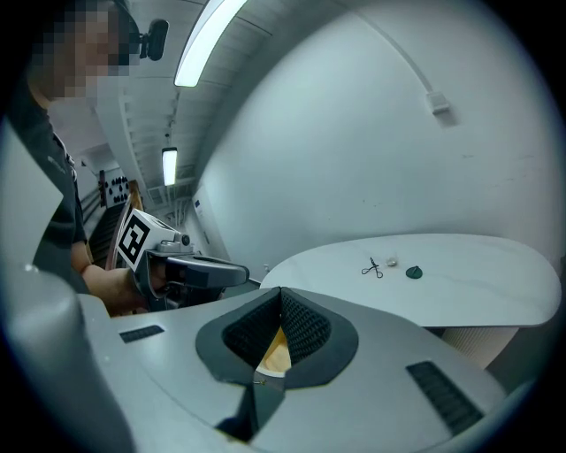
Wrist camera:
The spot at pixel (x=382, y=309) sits 27.6 centimetres from the camera.
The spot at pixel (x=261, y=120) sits 98.6 centimetres from the camera.
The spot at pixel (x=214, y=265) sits 15.1 centimetres from the camera.
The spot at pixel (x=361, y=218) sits 72.3 centimetres from the camera.
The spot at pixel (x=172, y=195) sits 302.0 centimetres from the camera.
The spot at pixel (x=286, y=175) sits 100.6 centimetres from the camera.
